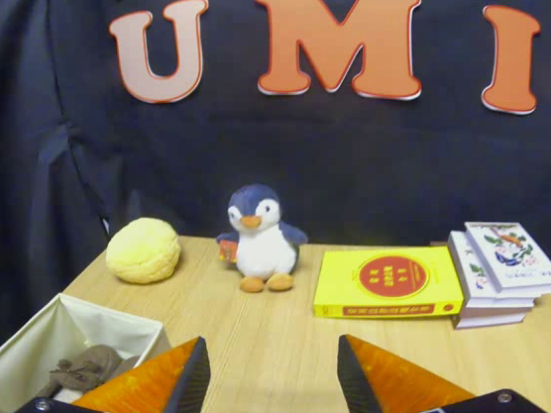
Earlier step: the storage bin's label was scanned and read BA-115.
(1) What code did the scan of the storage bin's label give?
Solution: The label's code was BA-115.
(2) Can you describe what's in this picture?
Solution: A gripper reaches over a light wooden table holding a plush penguin, a round yellow object, a flat yellow box and a stack of white items, with a pale bin to the left and a dark cloth behind.
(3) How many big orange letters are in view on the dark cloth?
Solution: Three letters
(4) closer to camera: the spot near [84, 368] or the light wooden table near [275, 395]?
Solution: The spot near [84, 368].
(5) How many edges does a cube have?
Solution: Twelve edges
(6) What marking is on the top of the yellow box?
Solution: A red circle with characters in it
